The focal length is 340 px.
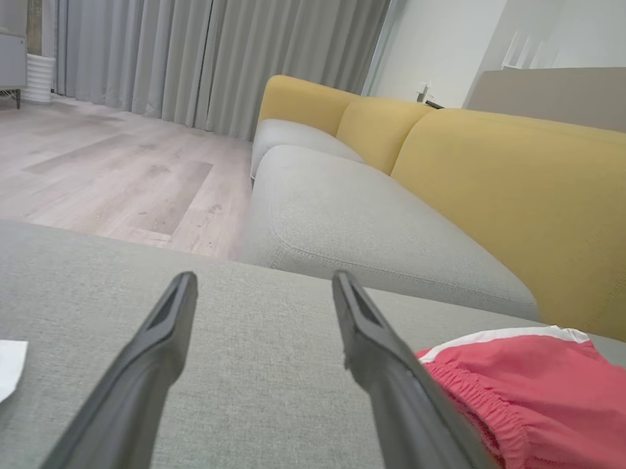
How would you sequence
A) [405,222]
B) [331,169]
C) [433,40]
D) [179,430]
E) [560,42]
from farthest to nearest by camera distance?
1. [433,40]
2. [560,42]
3. [331,169]
4. [405,222]
5. [179,430]

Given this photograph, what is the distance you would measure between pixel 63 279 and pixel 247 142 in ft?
10.91

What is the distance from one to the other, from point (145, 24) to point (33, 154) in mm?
2168

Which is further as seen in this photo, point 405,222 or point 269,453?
point 405,222

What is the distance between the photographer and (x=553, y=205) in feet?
2.68

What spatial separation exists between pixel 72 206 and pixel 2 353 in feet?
3.97

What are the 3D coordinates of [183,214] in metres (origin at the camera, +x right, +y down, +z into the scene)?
(-0.538, -0.083, 1.365)

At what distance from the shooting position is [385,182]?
1259 millimetres

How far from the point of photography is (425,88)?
2.26m

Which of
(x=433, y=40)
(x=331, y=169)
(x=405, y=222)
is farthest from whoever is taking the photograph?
(x=433, y=40)

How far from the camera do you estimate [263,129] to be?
87.43 inches

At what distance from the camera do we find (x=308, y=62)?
338.2 centimetres

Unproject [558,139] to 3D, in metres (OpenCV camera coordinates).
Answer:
(0.573, -0.224, 0.885)

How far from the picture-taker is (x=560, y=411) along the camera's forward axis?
8.58 inches

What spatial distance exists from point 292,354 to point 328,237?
0.37m

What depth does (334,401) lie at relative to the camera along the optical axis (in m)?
0.23

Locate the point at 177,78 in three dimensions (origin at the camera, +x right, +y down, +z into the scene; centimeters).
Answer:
(-130.1, -151.4, 320.8)

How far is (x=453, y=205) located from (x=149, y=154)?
69.33 inches

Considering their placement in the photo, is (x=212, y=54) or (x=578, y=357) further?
(x=212, y=54)

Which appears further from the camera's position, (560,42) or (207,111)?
(207,111)

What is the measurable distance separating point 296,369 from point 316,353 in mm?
28

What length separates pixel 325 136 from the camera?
2269 mm

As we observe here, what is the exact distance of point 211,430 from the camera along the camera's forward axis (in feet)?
0.58
